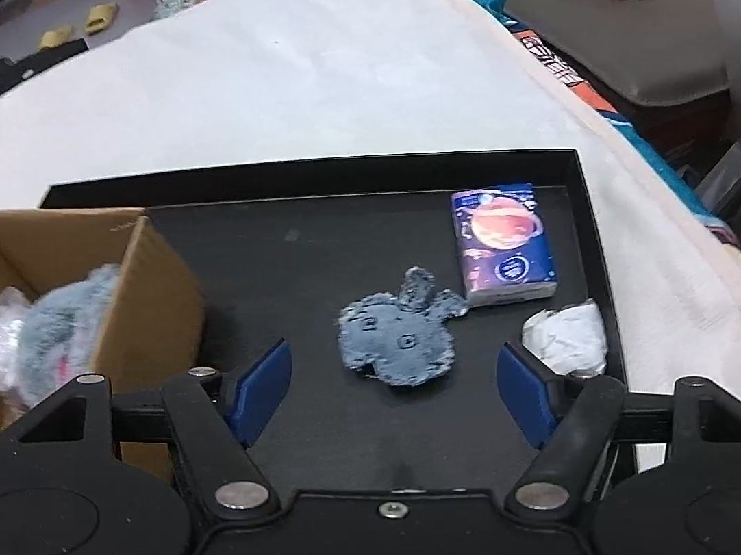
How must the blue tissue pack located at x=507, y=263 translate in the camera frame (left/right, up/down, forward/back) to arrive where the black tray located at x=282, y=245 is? 13.3 cm left; 0.8 cm up; 4.9 cm forward
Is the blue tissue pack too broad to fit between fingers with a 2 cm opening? Yes
